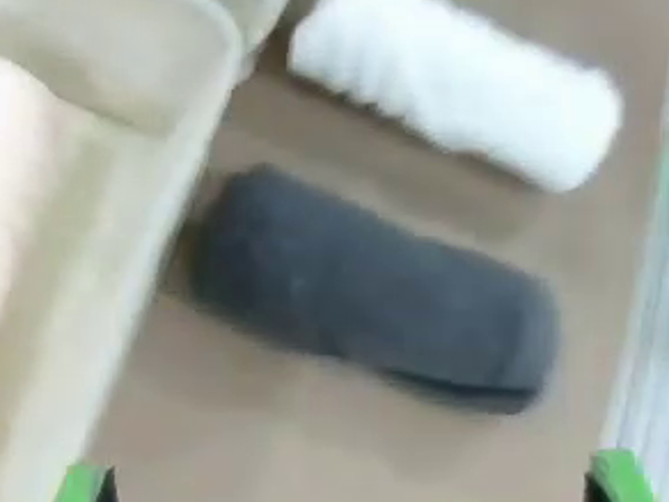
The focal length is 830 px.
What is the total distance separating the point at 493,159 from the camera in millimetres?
529

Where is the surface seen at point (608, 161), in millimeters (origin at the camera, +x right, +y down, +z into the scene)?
(205, -67, 597)

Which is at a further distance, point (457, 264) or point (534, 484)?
point (534, 484)

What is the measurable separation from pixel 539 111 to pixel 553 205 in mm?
91

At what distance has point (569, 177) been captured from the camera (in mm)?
522

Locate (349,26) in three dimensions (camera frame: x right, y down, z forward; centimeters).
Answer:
(0.9, -13.4, 48.4)

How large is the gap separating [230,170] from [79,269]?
0.110m

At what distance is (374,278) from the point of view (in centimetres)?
43.4

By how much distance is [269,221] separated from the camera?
16.65 inches

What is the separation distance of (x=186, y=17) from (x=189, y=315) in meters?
0.170

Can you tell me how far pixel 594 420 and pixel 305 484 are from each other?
0.669 feet

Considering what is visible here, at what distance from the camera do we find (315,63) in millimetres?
496

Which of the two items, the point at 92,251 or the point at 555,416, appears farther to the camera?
the point at 555,416

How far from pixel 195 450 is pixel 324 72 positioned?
23.6cm

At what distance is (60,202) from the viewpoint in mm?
459

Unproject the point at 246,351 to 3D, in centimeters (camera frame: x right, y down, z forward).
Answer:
(-5.1, 5.8, 47.2)

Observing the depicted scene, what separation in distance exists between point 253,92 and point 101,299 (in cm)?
16.8

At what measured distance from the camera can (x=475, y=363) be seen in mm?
448

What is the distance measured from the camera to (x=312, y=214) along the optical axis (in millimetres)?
433

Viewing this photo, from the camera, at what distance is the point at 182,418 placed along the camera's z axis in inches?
17.71
